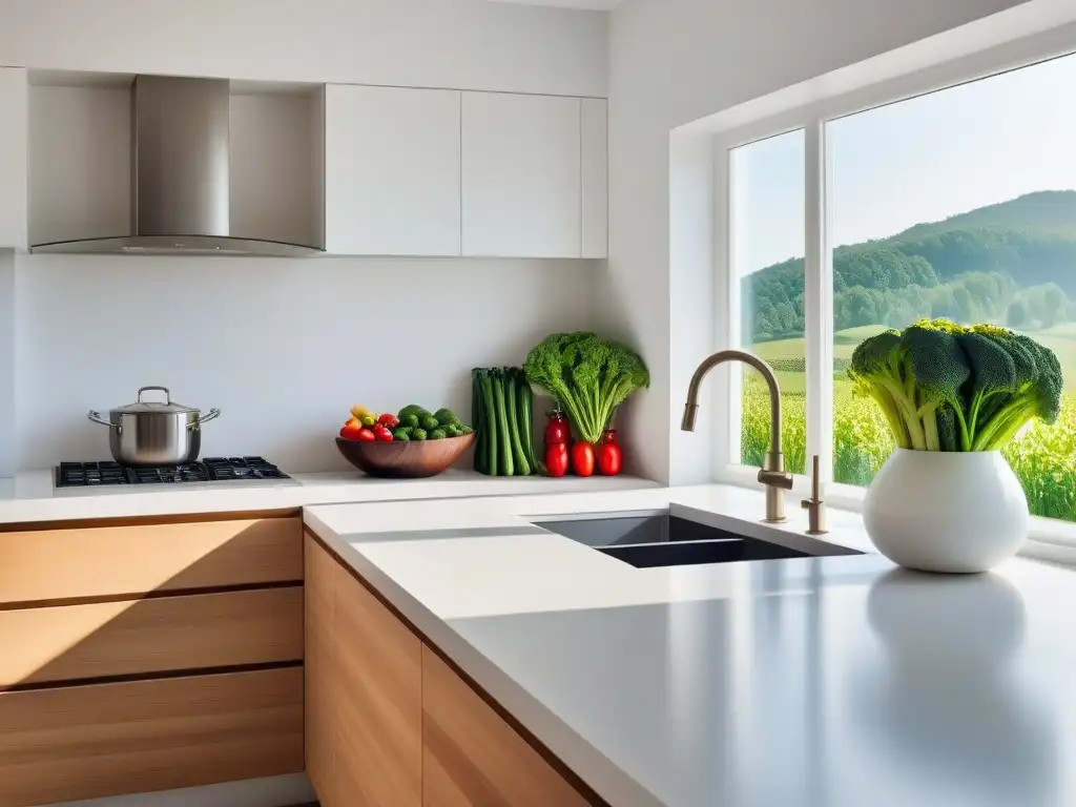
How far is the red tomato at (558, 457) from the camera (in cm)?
366.0
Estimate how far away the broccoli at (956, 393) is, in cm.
188.5
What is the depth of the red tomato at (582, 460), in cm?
367.2
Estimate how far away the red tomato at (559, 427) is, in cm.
372.3
